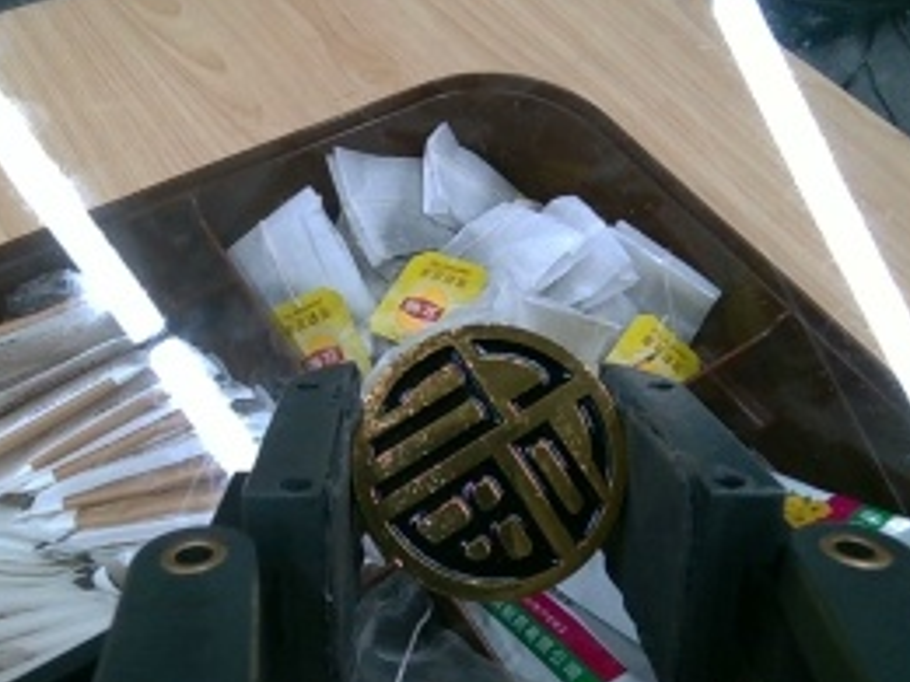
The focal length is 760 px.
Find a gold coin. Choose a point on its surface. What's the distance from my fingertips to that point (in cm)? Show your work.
Where the fingertips would meet: at (475, 414), depth ~ 11.2 cm
Gold coin: at (491, 480), depth ~ 9.1 cm
Ahead = object depth - fingertip depth = 9.1 - 11.2 = -2.1 cm
Right of the fingertips ~ 0.0 cm
Down from the fingertips ~ 0.7 cm
Distance = sqrt(ahead**2 + right**2 + down**2) = sqrt((-2.1)**2 + 0.0**2 + 0.7**2) = 2.2 cm
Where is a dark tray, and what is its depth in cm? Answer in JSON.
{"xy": [806, 396], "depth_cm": 21.9}
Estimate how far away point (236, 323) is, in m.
0.221
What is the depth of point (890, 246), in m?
0.306
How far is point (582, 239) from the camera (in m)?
0.224
